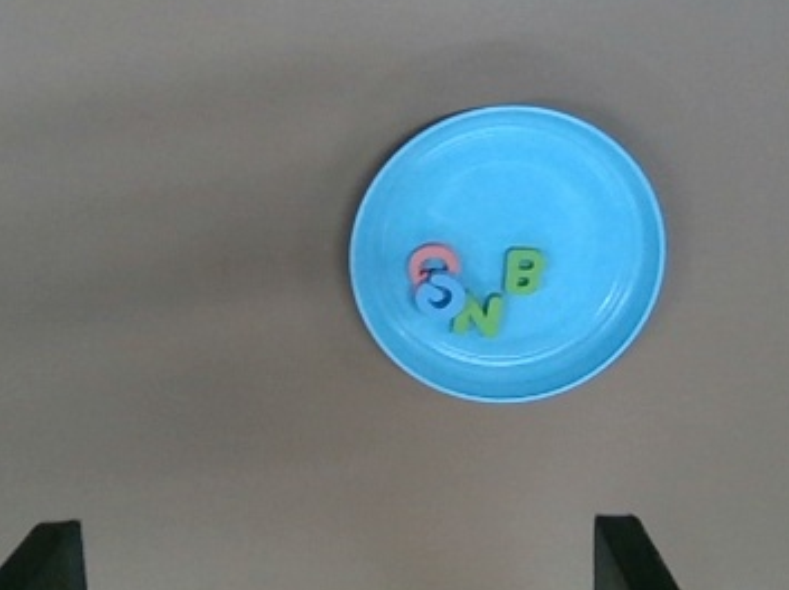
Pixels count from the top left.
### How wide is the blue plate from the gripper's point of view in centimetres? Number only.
19.6

